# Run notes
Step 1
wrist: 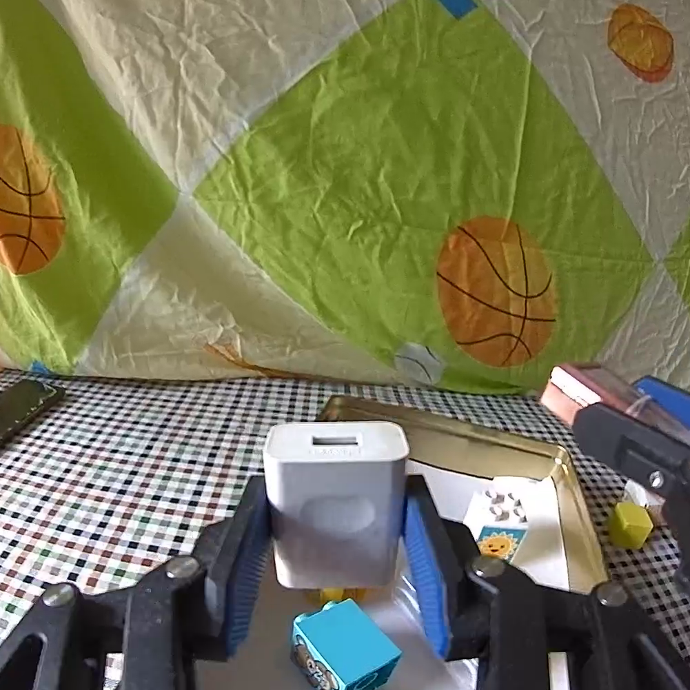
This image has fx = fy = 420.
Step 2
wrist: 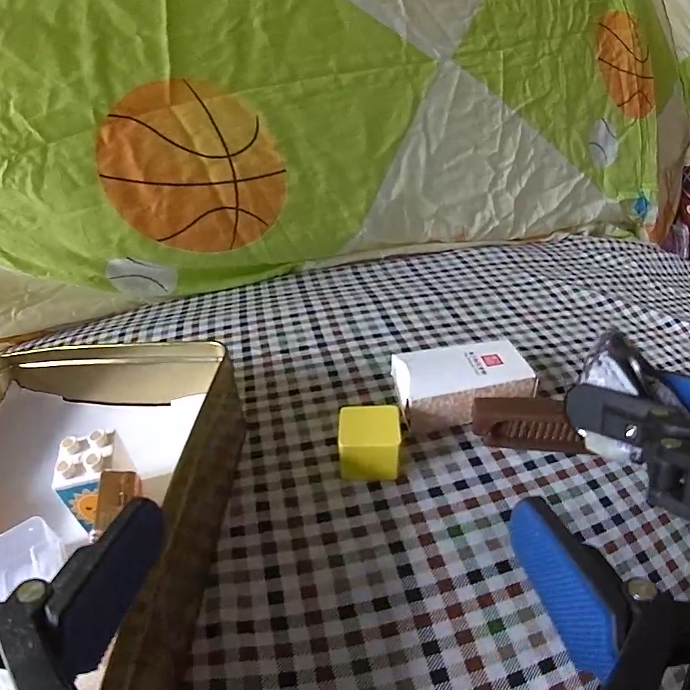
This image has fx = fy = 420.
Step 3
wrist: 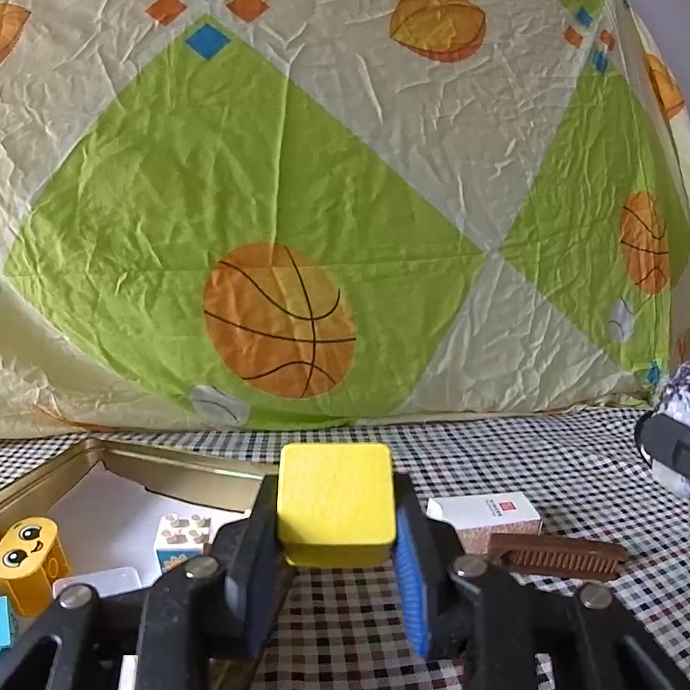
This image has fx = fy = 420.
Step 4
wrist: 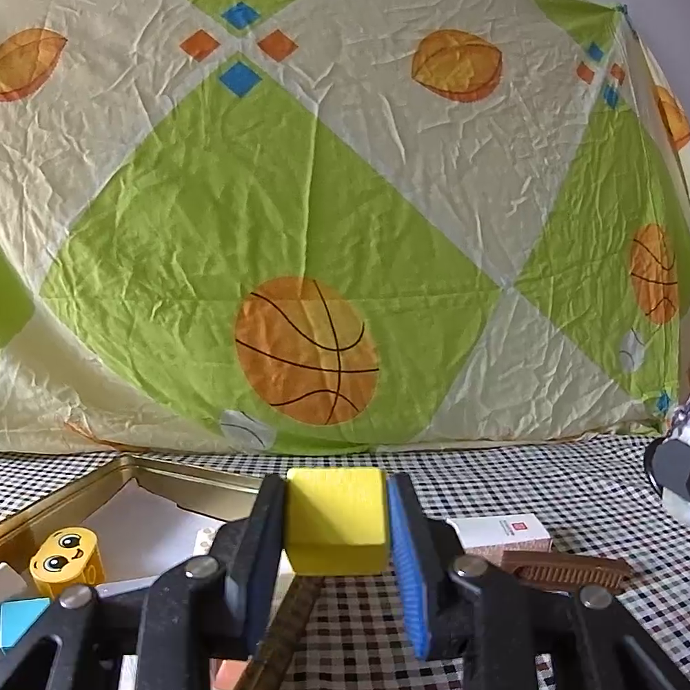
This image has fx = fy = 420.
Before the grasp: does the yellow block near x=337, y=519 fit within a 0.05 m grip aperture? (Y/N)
Y
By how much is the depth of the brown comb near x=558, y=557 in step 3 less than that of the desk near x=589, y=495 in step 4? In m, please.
0.15
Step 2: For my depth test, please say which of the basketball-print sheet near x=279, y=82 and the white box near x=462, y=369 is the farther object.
basketball-print sheet
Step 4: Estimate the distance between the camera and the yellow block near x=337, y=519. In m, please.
0.10
